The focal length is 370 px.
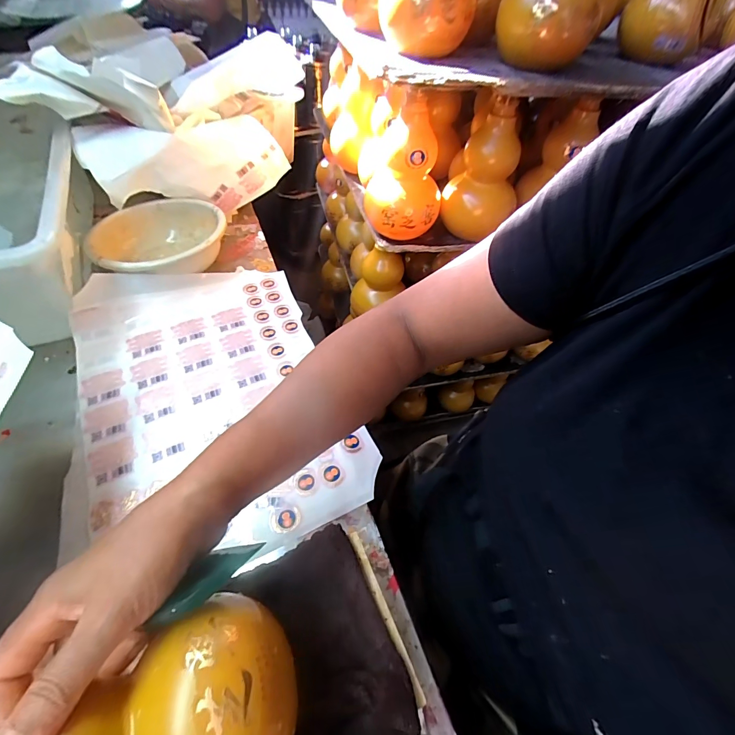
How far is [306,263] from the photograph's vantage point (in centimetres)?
147.7

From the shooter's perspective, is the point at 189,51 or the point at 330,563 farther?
the point at 189,51

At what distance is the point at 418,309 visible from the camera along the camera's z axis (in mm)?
304

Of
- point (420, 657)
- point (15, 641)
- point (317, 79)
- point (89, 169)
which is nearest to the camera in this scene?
point (15, 641)

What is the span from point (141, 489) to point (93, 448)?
0.079 metres

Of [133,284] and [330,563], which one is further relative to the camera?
[133,284]

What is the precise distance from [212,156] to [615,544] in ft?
2.270

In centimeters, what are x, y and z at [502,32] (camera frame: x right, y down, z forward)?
(14.3, -35.5, 39.1)

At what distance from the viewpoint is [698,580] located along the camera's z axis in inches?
6.25

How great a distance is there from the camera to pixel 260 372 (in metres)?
0.460

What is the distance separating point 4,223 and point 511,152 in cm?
71.1

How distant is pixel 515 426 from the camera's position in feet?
0.828

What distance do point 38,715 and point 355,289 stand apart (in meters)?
0.585

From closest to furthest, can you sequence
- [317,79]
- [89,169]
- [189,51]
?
[89,169]
[189,51]
[317,79]

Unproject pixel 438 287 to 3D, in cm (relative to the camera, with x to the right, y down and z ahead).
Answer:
(5.7, -6.4, 29.6)

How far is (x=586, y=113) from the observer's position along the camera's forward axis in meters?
0.462

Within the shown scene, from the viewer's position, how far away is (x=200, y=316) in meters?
0.516

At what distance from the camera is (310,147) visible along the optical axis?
1.235 metres

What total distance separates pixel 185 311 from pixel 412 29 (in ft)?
1.409

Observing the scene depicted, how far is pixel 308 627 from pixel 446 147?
728 mm

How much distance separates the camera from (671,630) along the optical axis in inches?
6.44

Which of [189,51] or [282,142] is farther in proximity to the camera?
[189,51]

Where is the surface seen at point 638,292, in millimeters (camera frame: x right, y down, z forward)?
(134, -37, 182)
